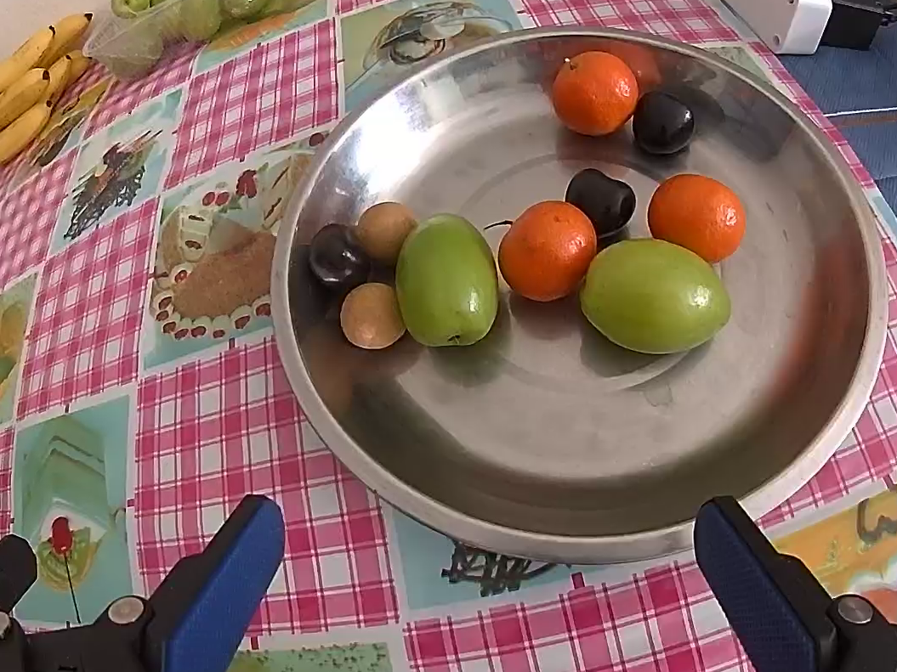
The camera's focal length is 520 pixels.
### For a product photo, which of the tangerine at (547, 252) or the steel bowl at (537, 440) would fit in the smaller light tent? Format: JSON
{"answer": "the tangerine"}

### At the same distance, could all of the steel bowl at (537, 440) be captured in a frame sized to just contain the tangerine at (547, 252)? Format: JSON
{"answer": "no"}

